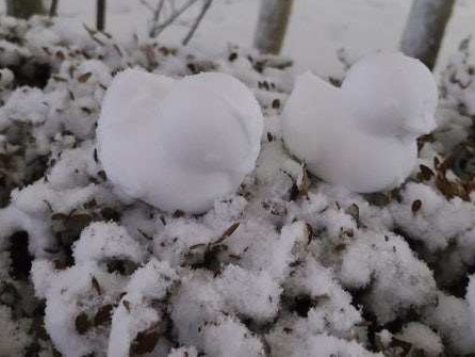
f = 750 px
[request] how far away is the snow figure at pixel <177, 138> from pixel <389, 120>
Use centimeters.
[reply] 10.4
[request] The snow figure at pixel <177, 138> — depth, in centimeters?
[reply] 34.2
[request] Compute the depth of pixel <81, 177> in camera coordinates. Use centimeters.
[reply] 37.2
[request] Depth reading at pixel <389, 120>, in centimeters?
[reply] 36.7
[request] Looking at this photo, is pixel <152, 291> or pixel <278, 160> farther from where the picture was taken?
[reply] pixel <278, 160>
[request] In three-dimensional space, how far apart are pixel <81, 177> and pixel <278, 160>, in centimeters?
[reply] 9.8
